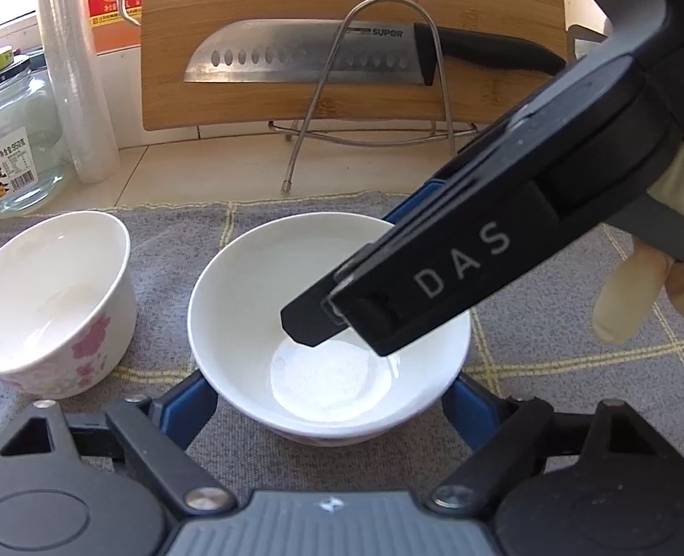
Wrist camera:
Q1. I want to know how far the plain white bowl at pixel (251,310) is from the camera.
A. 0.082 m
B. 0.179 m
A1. B

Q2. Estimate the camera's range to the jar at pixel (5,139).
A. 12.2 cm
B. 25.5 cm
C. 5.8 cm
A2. B

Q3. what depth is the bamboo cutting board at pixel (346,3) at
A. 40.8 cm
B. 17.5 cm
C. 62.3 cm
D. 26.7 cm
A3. D

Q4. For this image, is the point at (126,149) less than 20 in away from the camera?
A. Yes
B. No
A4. A

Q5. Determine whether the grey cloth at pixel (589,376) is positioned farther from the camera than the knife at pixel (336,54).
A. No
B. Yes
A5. A

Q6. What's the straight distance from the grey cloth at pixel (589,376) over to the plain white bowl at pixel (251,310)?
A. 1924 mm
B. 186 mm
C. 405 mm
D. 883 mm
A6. B

